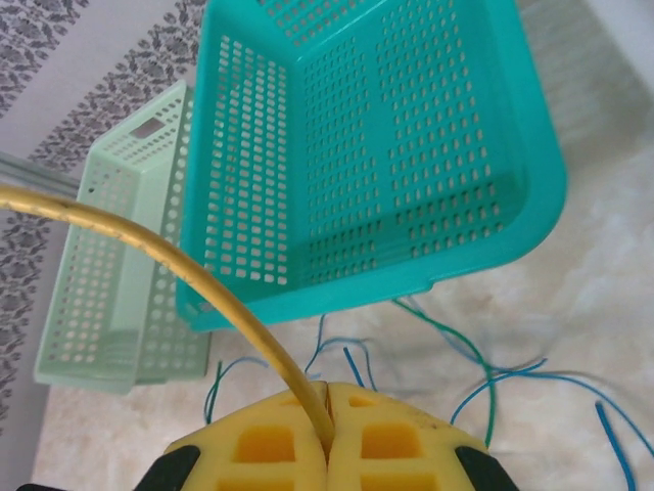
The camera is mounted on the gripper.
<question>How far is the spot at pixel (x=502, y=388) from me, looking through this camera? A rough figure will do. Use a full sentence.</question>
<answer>The camera is separated from the spot at pixel (x=502, y=388) by 24 cm.</answer>
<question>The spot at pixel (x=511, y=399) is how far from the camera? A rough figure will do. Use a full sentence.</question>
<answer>The spot at pixel (x=511, y=399) lies at roughly 24 cm from the camera.</answer>
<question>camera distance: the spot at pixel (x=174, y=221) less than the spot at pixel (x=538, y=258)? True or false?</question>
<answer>False</answer>
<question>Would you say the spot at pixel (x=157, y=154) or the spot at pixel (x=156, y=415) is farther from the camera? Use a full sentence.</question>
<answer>Of the spot at pixel (x=157, y=154) and the spot at pixel (x=156, y=415), the more remote from the camera is the spot at pixel (x=157, y=154).</answer>
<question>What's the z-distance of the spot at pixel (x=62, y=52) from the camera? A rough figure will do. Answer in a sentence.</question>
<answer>The distance between the camera and the spot at pixel (x=62, y=52) comes out to 53 cm.</answer>
